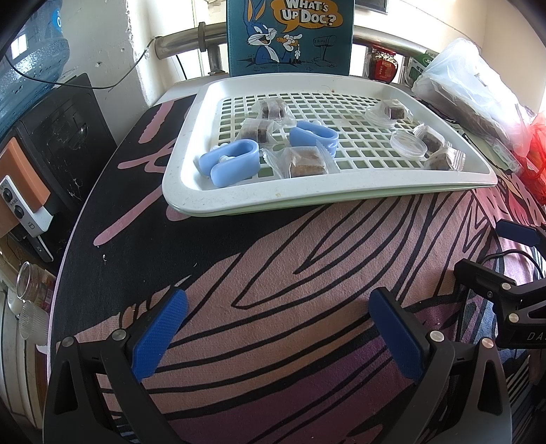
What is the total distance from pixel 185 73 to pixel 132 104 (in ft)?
0.987

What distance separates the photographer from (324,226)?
13.8 centimetres

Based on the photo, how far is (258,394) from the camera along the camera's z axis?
78mm

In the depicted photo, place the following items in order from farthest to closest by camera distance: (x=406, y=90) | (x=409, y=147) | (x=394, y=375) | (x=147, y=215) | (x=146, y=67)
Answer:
1. (x=406, y=90)
2. (x=146, y=67)
3. (x=409, y=147)
4. (x=147, y=215)
5. (x=394, y=375)

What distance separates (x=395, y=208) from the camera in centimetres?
14.7

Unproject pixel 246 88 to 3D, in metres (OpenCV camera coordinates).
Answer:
(-0.038, -0.186, 0.258)

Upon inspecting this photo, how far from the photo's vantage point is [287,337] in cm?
9.6

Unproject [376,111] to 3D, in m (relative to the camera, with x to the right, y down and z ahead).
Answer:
(0.116, -0.125, 0.200)

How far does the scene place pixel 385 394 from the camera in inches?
2.83

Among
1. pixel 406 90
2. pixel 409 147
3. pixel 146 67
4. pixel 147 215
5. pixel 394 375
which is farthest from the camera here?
pixel 406 90

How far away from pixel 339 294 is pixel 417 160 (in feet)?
0.507

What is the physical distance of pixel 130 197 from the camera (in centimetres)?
15.8

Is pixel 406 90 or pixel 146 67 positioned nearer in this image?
pixel 146 67

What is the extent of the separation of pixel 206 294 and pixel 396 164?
0.179 m

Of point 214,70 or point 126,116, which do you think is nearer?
point 126,116

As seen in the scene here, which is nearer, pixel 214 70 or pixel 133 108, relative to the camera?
pixel 133 108

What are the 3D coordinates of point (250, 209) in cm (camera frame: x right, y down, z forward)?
(-1.1, -0.6, 10.7)

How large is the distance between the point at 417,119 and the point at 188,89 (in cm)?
41.0

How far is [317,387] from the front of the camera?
7.9 cm

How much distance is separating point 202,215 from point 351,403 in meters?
0.122

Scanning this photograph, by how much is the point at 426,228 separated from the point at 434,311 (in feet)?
0.216

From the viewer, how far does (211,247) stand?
129mm

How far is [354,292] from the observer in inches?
4.32
